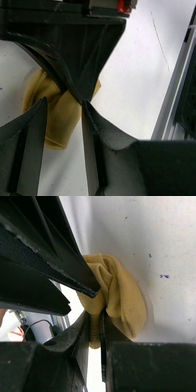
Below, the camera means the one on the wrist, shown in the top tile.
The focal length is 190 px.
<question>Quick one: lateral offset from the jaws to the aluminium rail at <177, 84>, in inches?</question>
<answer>Right by 6.7 inches</answer>
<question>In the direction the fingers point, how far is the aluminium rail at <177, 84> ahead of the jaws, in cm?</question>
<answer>~10.3 centimeters</answer>
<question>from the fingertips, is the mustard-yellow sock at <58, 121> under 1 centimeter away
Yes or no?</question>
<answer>No</answer>
